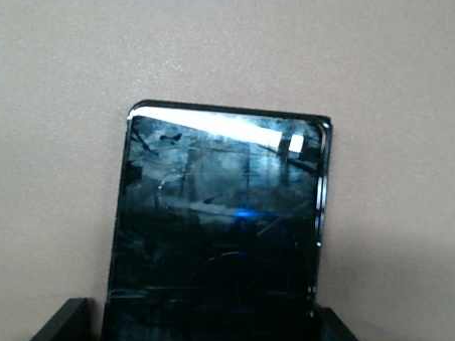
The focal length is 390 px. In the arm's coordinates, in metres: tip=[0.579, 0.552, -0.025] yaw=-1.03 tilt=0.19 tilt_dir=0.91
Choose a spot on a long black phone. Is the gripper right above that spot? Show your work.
Long black phone: pixel (215, 260)
Where the gripper would land: (207, 311)
Offset right in the picture: about 0.007 m
Offset up in the picture: about 0.026 m
Picture right, in the arm's axes = (cos(yaw), sin(yaw)) = (cos(-1.03), sin(-1.03)) = (0.515, -0.857)
Picture up, in the arm's axes = (-sin(yaw), cos(yaw)) = (0.857, 0.515)
Move = offset right * picture right + offset up * picture up = 0.007 * (0.515, -0.857) + 0.026 * (0.857, 0.515) = (0.026, 0.007) m
New position = tip + move = (0.579, 0.552) + (0.026, 0.007) = (0.605, 0.559) m
Distance to move = sqrt(0.026^2 + 0.007^2) = 0.027 m
Lined up (within 0.02 m)? 0.027 >= 0.02, so no
